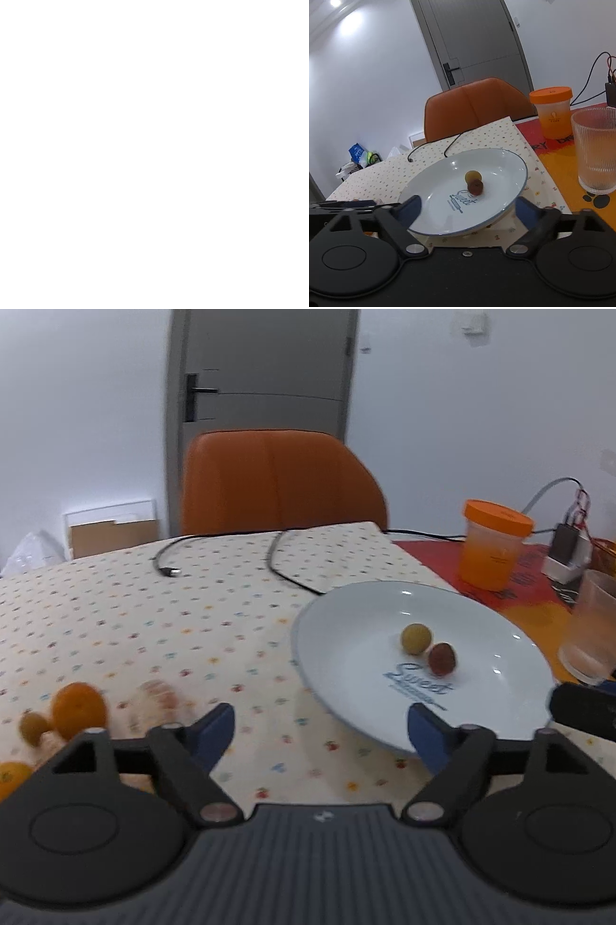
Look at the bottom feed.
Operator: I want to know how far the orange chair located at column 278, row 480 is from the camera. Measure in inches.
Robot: Approx. 26.9 inches.
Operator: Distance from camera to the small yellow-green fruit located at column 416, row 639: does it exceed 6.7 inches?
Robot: Yes.
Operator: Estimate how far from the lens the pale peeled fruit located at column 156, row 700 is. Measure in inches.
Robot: Approx. 8.4 inches.
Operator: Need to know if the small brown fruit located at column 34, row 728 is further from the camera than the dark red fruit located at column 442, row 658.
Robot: No.
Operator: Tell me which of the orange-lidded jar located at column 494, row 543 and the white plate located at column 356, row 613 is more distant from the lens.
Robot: The orange-lidded jar.
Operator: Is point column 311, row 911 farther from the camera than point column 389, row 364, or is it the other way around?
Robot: Point column 389, row 364.
